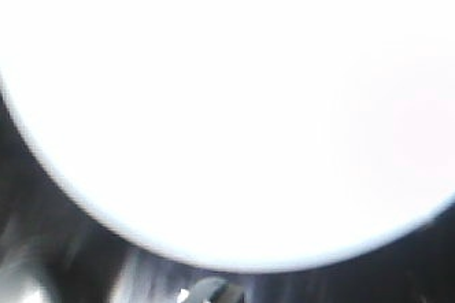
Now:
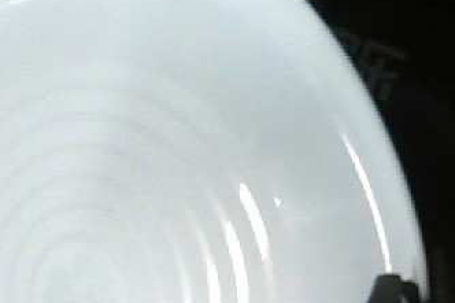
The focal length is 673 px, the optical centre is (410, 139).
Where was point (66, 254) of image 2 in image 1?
out of view
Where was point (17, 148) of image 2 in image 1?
out of view
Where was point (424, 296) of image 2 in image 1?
on the gripper
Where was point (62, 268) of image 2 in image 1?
out of view
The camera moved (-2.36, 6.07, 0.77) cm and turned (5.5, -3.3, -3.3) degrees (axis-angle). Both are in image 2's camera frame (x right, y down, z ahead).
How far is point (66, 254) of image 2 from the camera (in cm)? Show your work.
Match in image 1: out of view, so can't triangulate
Estimated depth ≈ 14.3 cm
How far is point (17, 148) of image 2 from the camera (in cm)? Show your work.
Match in image 1: out of view, so can't triangulate
Estimated depth ≈ 14.5 cm
